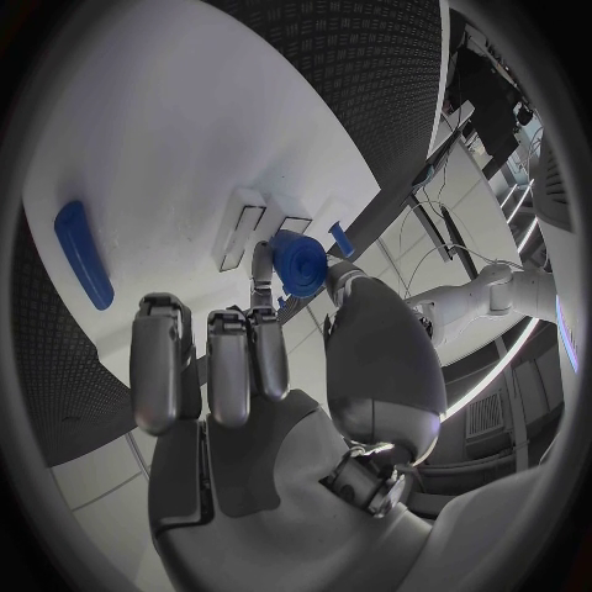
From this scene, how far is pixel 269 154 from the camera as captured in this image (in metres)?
0.09

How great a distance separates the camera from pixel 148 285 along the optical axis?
0.09 metres

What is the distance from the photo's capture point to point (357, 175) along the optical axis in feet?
0.56

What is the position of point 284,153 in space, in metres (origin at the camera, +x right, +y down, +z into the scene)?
(-0.005, -0.072, 0.092)

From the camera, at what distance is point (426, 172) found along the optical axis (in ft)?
1.31

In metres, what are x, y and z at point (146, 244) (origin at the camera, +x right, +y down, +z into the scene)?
(-0.082, -0.022, 0.070)

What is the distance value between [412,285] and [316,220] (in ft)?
4.97

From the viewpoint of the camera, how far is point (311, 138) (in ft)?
0.31

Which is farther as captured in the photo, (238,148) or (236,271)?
(236,271)

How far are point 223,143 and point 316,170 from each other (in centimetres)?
8.4

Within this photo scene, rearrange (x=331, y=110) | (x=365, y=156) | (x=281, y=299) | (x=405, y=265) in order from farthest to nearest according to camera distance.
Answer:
(x=405, y=265) → (x=281, y=299) → (x=365, y=156) → (x=331, y=110)

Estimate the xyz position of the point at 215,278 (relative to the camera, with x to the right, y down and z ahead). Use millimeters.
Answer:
(-72, -12, 145)

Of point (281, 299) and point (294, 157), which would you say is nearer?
point (294, 157)

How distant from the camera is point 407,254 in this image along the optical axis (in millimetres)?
1264

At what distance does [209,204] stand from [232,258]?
0.143 feet

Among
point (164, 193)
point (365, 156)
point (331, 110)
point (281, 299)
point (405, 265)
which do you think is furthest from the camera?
point (405, 265)

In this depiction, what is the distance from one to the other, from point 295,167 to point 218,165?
0.06 metres

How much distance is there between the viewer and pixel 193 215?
82 mm

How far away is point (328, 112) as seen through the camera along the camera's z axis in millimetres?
84

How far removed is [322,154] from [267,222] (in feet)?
0.21

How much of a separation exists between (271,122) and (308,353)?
1.64 m

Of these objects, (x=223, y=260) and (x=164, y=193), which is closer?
(x=164, y=193)

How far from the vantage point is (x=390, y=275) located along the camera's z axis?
1.39m
